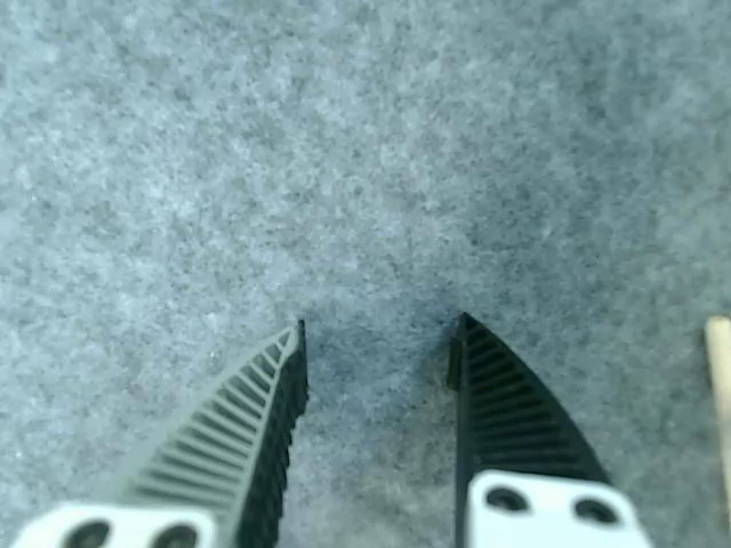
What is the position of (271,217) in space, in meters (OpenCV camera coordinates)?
(-0.020, -0.013, 0.111)

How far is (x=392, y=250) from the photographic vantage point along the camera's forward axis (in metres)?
0.111

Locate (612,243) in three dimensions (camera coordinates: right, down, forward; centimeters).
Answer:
(5.3, -0.7, 11.2)

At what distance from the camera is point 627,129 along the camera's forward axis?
10.4 centimetres

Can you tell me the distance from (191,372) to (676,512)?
132 millimetres

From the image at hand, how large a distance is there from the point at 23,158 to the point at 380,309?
83 mm

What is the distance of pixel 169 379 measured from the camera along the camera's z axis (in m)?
0.123

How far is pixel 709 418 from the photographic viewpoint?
12.9cm

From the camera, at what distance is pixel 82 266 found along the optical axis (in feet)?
0.376

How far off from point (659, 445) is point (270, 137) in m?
0.120

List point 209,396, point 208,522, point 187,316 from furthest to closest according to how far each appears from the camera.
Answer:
point 187,316 > point 209,396 > point 208,522

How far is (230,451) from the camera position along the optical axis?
0.278 feet

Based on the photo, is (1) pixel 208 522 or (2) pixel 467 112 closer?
(1) pixel 208 522

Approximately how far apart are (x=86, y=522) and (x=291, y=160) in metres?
0.072

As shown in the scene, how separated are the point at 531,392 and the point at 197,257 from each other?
0.245 ft

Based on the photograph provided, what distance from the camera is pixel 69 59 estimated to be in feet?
0.344

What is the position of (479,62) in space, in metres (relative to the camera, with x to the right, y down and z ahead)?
(0.022, -0.041, 0.099)

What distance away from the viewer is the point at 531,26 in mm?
96

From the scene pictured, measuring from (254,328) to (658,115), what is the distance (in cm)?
9.6

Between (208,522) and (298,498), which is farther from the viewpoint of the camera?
(298,498)

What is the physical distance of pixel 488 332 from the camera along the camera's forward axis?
106 millimetres

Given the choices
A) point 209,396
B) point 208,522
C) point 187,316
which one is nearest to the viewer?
point 208,522
